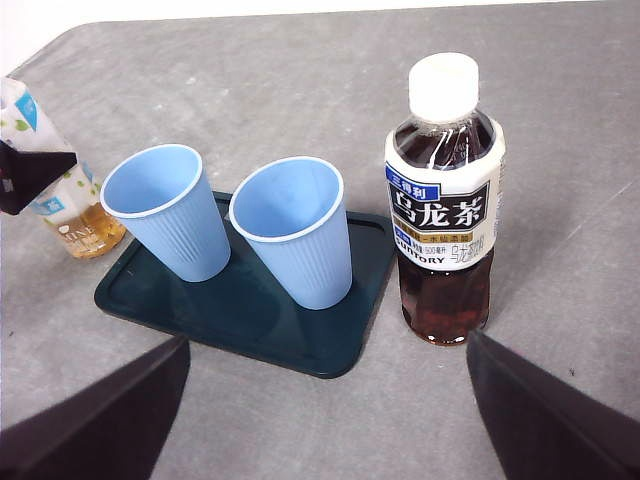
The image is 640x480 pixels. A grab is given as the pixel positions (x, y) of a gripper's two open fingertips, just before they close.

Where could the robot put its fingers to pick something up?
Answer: [[120, 238], [222, 189]]

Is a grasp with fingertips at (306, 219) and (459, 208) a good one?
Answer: No

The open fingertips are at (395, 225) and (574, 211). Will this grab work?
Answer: No

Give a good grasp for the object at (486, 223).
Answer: [[375, 144], [521, 131]]

